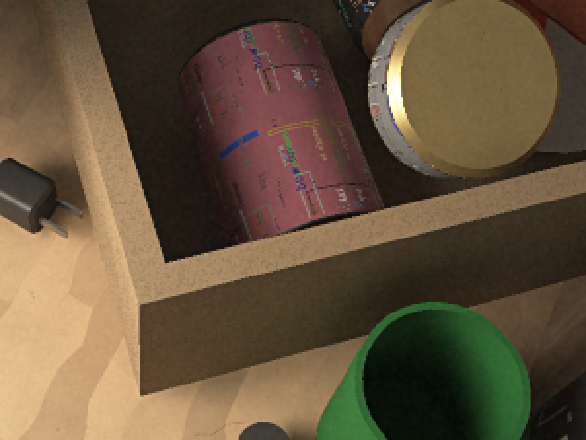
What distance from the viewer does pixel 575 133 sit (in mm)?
555

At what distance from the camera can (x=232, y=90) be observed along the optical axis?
0.47 m

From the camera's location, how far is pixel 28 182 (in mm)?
491

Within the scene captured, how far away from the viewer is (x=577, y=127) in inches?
22.01

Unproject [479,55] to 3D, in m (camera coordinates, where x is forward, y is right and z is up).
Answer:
(0.468, 0.084, 0.074)

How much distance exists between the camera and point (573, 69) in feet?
1.92

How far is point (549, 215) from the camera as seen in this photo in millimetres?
430

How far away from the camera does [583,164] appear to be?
42.3cm

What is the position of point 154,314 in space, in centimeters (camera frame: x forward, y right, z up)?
(38.6, -5.2, -3.6)

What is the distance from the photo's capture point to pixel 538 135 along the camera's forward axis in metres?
0.48

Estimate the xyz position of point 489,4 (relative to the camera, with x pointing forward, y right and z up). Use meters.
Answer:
(0.469, 0.088, 0.097)

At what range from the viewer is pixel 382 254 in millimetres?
407
